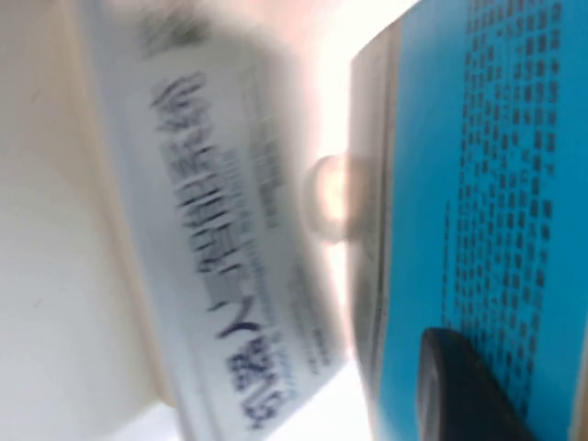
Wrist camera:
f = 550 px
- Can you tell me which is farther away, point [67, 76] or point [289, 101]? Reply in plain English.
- It would be point [289, 101].
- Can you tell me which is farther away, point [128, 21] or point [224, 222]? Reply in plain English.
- It would be point [224, 222].
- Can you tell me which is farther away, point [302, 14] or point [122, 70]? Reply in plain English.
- It would be point [302, 14].
